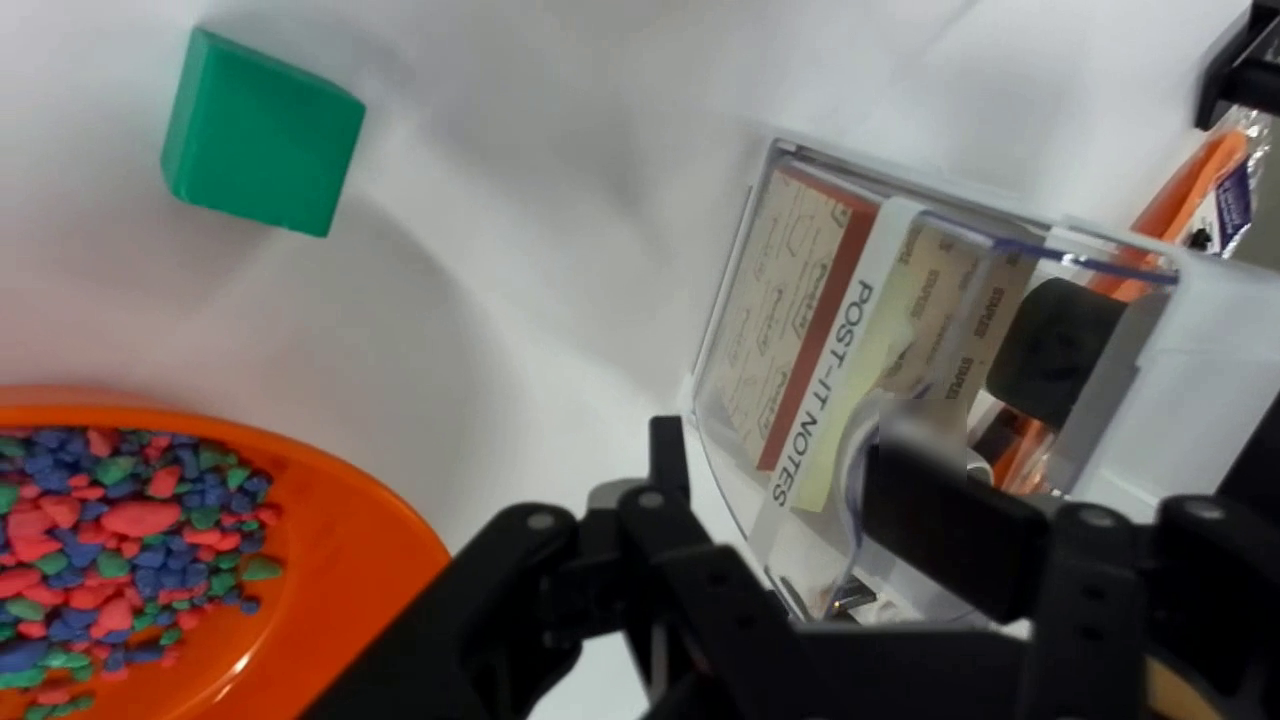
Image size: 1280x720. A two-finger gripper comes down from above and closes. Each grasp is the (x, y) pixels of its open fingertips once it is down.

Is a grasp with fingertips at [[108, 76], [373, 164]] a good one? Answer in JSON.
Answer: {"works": true}

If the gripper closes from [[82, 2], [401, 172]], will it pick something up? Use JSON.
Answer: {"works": true}

